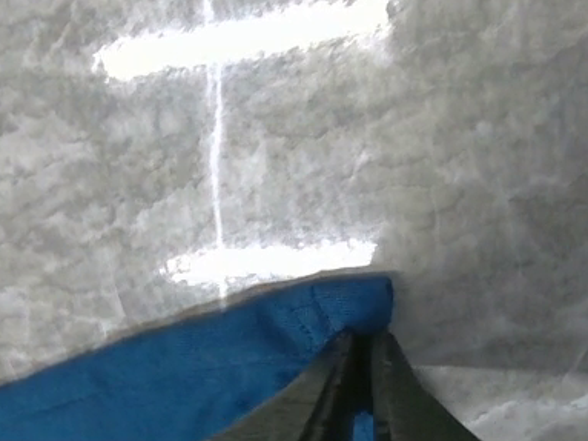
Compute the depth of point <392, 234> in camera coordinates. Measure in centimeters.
The camera is 13.5 centimeters from point <392, 234>.
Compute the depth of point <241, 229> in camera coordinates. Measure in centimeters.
Depth: 14.9 centimeters.
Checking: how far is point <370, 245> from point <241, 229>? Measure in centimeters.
About 3.2 centimeters apart.
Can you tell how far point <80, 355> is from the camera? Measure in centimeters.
18.7 centimeters from the camera.
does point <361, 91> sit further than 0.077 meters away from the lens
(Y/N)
Y
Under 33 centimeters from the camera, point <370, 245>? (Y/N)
Y
